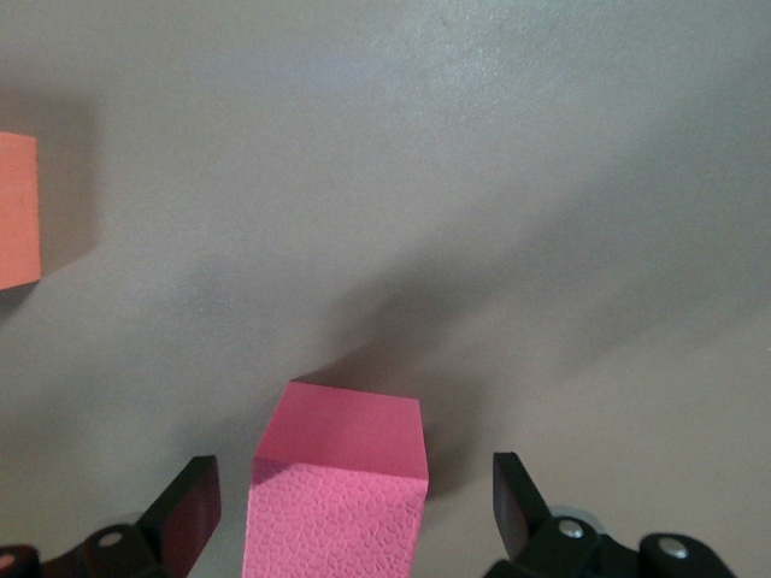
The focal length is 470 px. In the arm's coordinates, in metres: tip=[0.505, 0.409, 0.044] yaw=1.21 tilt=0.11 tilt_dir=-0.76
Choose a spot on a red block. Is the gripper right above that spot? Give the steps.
Red block: pixel (343, 483)
Going straight down, the gripper lands at: (357, 460)
Error right in the picture ≈ -0.003 m
Error up in the picture ≈ 0.002 m
Picture right, in the arm's axes = (cos(yaw), sin(yaw)) = (cos(1.21), sin(1.21)) = (0.353, 0.936)
Picture up, in the arm's axes = (-sin(yaw), cos(yaw)) = (-0.936, 0.353)
Move = error right · picture right + error up · picture up = -0.003 · (0.353, 0.936) + 0.002 · (-0.936, 0.353) = (-0.003, -0.002) m
Target = tip + move = (0.505, 0.409) + (-0.003, -0.002) = (0.502, 0.407) m
Length of the move = √((-0.003)² + (-0.002)²) = 0.004 m
Lined up (within 0.02 m)? 0.004 < 0.02, so yes
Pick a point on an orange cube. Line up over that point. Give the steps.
Orange cube: pixel (15, 212)
Going straight down, the gripper lands at: (357, 460)
Error right in the picture ≈ -0.138 m
Error up in the picture ≈ 0.085 m
Picture right, in the arm's axes = (cos(yaw), sin(yaw)) = (cos(1.21), sin(1.21)) = (0.353, 0.936)
Picture up, in the arm's axes = (-sin(yaw), cos(yaw)) = (-0.936, 0.353)
Move = error right · picture right + error up · picture up = -0.138 · (0.353, 0.936) + 0.085 · (-0.936, 0.353) = (-0.128, -0.099) m
Target = tip + move = (0.505, 0.409) + (-0.128, -0.099) = (0.377, 0.310) m
Length of the move = √((-0.128)² + (-0.099)²) = 0.162 m
Lined up before moving (within 0.02 m)? 0.162 ≥ 0.02, so no
